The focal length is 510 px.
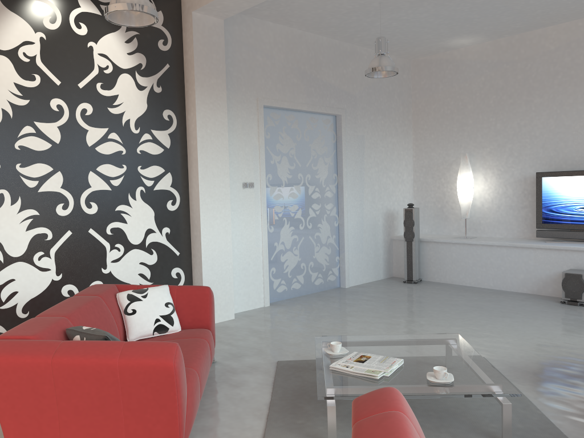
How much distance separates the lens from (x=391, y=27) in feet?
21.5

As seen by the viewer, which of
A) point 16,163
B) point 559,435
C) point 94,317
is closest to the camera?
point 559,435

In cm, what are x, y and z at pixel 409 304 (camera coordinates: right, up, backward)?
(143, -104, -615)

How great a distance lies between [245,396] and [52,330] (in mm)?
1406

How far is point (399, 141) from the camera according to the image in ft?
26.7

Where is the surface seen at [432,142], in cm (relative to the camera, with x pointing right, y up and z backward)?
(225, 122, -811)

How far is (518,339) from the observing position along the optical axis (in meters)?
4.62

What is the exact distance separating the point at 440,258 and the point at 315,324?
291 cm

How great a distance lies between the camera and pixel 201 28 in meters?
5.32

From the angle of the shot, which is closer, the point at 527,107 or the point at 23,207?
the point at 23,207

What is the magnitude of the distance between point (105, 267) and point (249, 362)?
174cm

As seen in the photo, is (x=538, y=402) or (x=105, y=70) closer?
(x=538, y=402)

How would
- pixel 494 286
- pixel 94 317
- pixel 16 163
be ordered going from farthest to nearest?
pixel 494 286 > pixel 16 163 > pixel 94 317

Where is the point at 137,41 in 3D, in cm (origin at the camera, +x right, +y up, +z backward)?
(-154, 177, -505)

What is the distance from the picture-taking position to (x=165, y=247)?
530cm

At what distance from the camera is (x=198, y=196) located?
535cm

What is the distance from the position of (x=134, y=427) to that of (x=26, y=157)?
9.54ft

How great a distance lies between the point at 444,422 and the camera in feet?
9.92

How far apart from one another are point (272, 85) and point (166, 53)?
1467 mm

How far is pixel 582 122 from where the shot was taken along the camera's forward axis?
21.4 feet

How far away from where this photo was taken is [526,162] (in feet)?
23.2

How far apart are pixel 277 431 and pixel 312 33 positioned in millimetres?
5296
